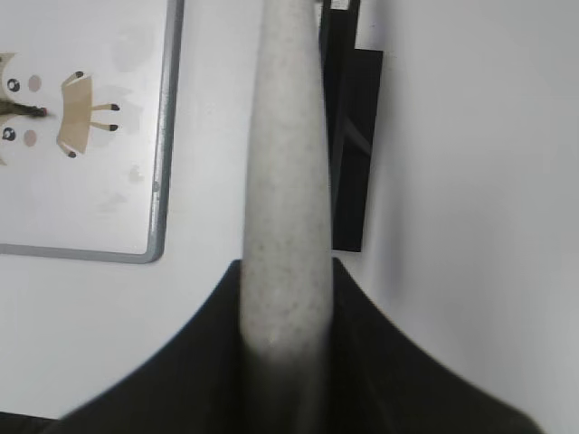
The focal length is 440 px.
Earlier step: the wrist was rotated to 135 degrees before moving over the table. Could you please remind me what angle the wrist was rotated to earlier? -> 135 degrees
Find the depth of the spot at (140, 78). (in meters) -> 0.351
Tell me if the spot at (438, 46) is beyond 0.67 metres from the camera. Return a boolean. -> False
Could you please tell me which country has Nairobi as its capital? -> Kenya
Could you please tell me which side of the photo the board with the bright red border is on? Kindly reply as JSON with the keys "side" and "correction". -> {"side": "left", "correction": "The board's border is grey, not bright red."}
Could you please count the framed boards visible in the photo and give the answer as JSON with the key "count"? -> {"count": 1}
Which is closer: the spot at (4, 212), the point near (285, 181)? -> point near (285, 181)
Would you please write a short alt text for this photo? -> A blurry pale gripper part hangs over a white surface with a black object and a framed board nearby.
